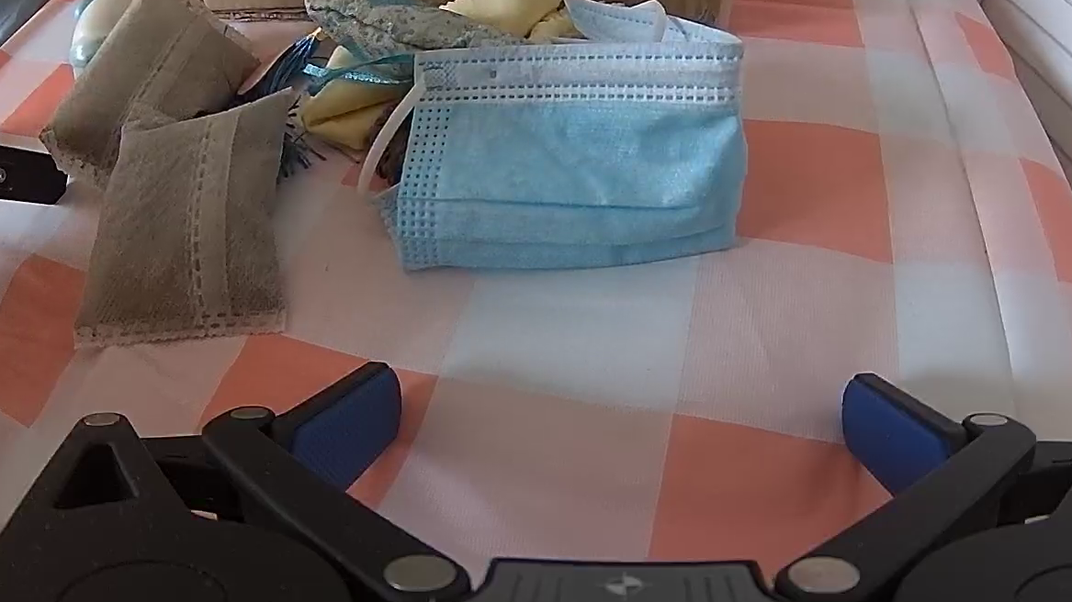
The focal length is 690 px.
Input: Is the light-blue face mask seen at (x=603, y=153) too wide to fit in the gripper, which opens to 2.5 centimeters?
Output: yes
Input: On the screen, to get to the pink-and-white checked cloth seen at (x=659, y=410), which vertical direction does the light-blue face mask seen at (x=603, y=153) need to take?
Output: down
